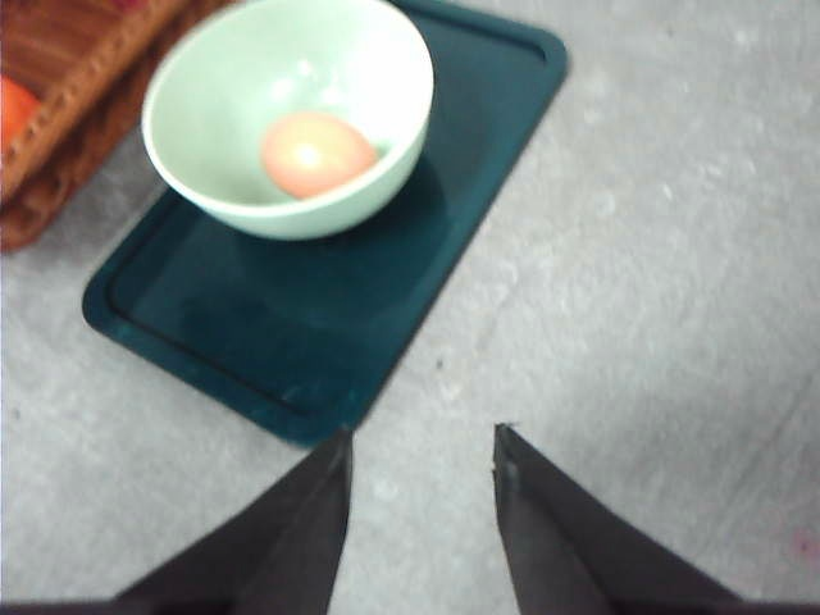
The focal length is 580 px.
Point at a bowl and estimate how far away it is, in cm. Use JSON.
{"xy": [265, 60], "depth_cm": 30.7}
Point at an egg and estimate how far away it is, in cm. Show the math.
Pixel: (314, 153)
Endpoints: (265, 170), (357, 132)
Span in the image = √((357 - 265)² + (170 - 132)²) = 100 px
Physical span ≈ 4.9 cm
Depth = focal length · physical span / span in the image = 580 · 4.9 / 100 = 28.4 cm
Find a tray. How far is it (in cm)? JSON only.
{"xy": [291, 332], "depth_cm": 27.8}
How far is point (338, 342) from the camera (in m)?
0.273
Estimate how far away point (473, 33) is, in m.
0.349
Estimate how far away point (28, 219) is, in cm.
30.6
